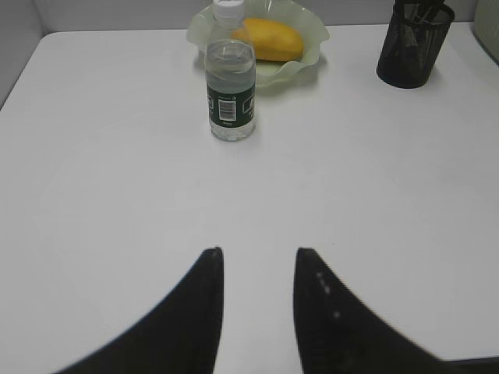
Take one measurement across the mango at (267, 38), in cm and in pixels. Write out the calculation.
Actual size ≈ 6.0 cm
Edge pixels: (266, 61), (269, 21)
Size in pixels = sqrt((269 - 266)^2 + (61 - 21)^2) = 40 px
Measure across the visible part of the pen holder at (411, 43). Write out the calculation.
Actual size ≈ 7.4 cm
Edge pixels: (386, 34), (439, 49)
Size in pixels = sqrt((439 - 386)^2 + (49 - 34)^2) = 55 px
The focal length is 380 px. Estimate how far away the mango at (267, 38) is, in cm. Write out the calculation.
Distance = focal length * actual size / size in pixels = 380 * 6.0 / 40 = 57.0 cm
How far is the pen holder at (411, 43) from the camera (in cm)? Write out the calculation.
Distance = focal length * actual size / size in pixels = 380 * 7.4 / 55 = 51.1 cm
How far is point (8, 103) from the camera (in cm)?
54.9
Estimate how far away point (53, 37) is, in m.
0.673
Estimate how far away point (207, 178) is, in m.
0.456
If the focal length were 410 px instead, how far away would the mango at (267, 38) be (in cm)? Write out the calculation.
Distance = focal length * actual size / size in pixels = 410 * 6.0 / 40 = 61.5 cm
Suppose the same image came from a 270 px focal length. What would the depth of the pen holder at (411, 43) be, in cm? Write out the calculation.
Distance = focal length * actual size / size in pixels = 270 * 7.4 / 55 = 36.3 cm
